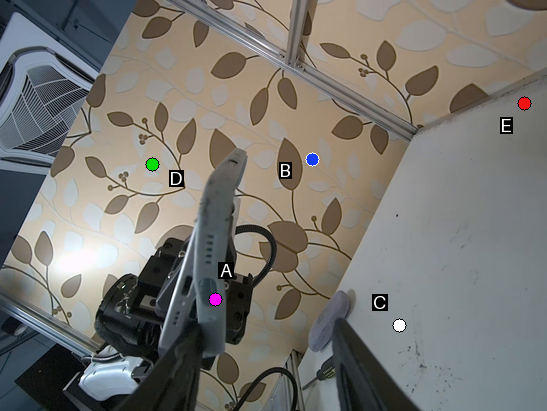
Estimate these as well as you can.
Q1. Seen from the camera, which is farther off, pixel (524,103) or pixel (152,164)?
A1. pixel (152,164)

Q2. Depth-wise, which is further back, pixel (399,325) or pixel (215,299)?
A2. pixel (399,325)

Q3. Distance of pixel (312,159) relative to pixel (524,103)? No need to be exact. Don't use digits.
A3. forty-five centimetres

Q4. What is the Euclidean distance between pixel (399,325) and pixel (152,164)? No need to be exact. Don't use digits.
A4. seventy-five centimetres

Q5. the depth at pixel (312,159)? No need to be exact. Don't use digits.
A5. seventy-three centimetres

